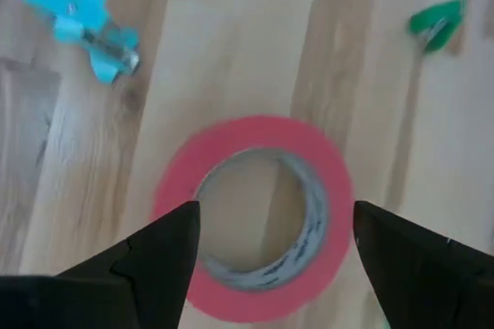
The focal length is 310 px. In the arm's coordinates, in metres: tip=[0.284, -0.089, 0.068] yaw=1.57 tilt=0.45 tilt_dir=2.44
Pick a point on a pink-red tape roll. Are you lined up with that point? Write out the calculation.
Pink-red tape roll: at (253, 219)
Where the gripper would land: (227, 189)
Error right in the picture ≈ 0.017 m
Error up in the picture ≈ -0.020 m
Picture right, in the arm's axes = (cos(yaw), sin(yaw)) = (cos(1.57), sin(1.57)) = (0.001, 1.000)
Picture up, in the arm's axes = (-sin(yaw), cos(yaw)) = (-1.000, 0.001)
Move = error right · picture right + error up · picture up = 0.017 · (0.001, 1.000) + (-0.020) · (-1.000, 0.001) = (0.020, 0.017) m
New position = tip + move = (0.284, -0.089) + (0.020, 0.017) = (0.304, -0.072) m
Distance to move = √(0.020² + 0.017²) = 0.026 m
Lined up (within 0.02 m)? 0.026 ≥ 0.02, so no
